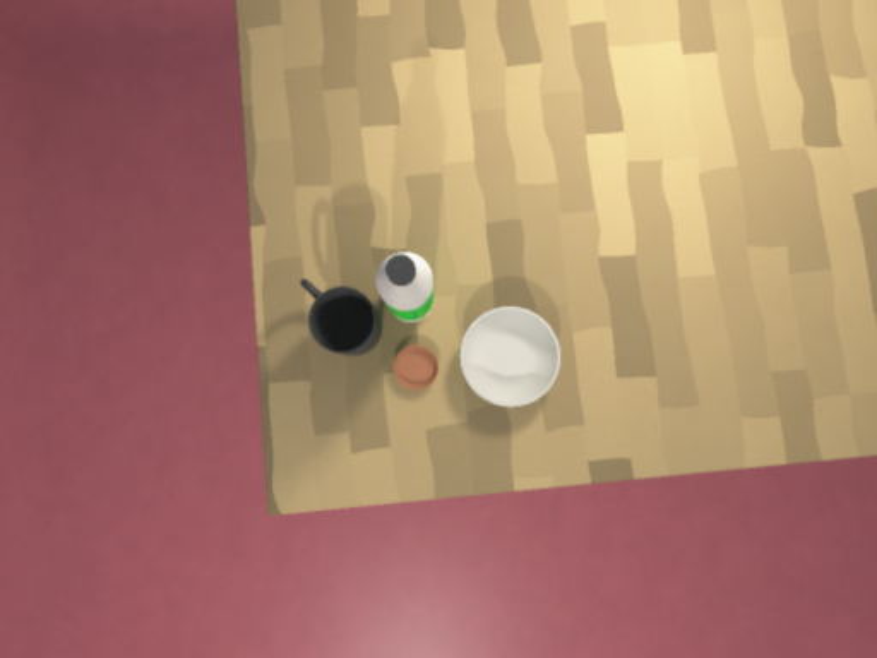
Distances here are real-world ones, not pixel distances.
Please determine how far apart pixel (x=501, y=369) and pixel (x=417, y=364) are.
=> Around 11 cm.
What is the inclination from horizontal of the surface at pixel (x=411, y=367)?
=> Around 0°.
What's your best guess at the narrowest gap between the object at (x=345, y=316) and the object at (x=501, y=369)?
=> Around 10 cm.
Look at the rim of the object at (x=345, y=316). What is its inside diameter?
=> Around 7 cm.
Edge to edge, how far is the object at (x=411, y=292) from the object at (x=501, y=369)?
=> Around 5 cm.
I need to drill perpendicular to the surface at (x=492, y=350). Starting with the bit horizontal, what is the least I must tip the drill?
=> Around 88°.
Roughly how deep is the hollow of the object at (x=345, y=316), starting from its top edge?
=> Around 9 cm.
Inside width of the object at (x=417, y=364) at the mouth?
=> Around 5 cm.
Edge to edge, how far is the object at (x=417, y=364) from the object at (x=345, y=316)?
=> Around 3 cm.
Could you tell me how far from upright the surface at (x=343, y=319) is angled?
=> Around 89°.
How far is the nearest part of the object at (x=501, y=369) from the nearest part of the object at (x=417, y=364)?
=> Around 3 cm.
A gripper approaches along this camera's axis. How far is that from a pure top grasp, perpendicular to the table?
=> Around 6°.
